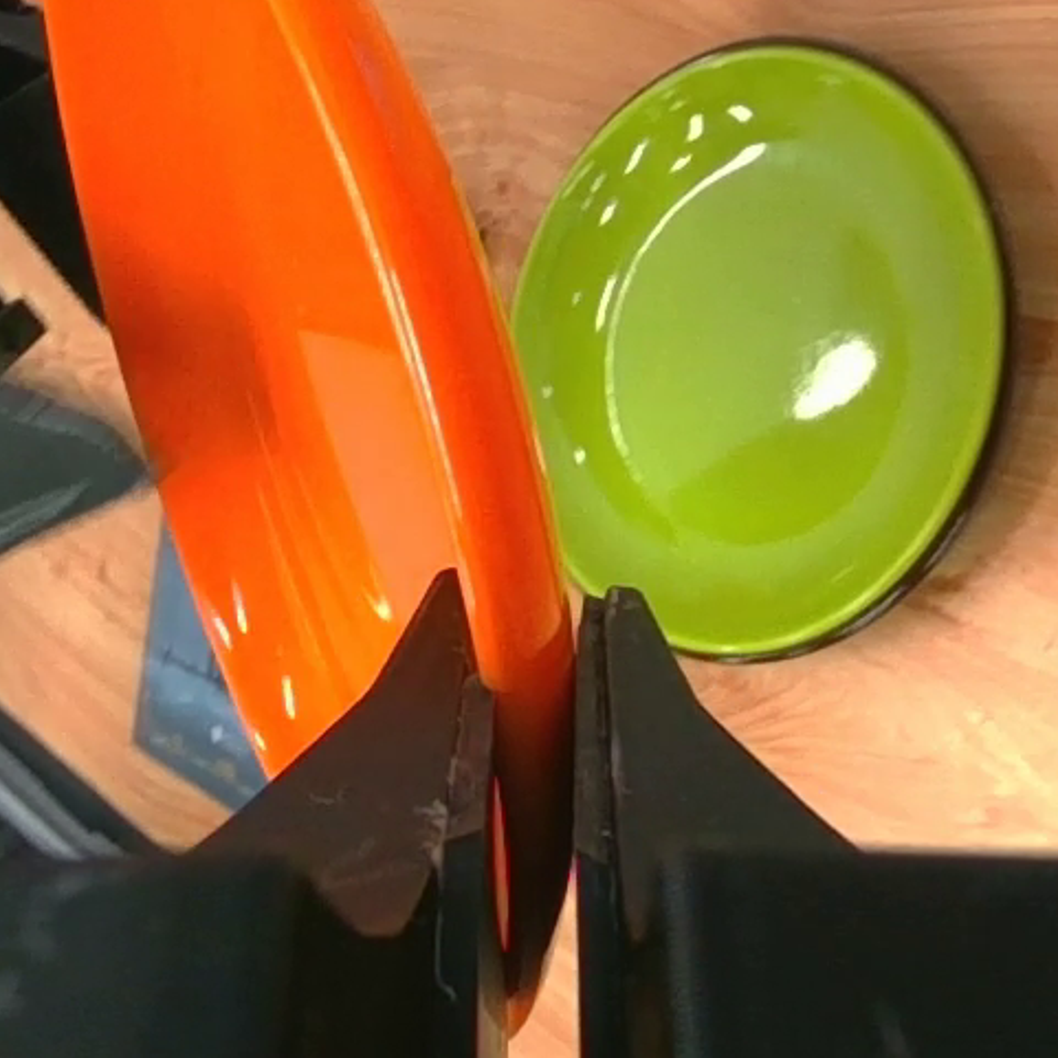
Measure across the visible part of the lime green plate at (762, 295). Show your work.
Physical size ≈ 15.3 cm
Edges: (703, 59), (837, 637)
Size in pixels = √((837 - 703)² + (637 - 59)²) = 593 px
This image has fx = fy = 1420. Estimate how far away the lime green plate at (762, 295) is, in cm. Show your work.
Distance from the camera = focal length · physical size / size in pixels = 1420 · 15.3 / 593 = 36.6 cm
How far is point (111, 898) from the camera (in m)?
0.034
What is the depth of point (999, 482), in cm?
33.1
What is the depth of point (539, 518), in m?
0.106
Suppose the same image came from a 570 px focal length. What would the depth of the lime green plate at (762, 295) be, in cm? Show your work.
Distance from the camera = focal length · physical size / size in pixels = 570 · 15.3 / 593 = 14.7 cm
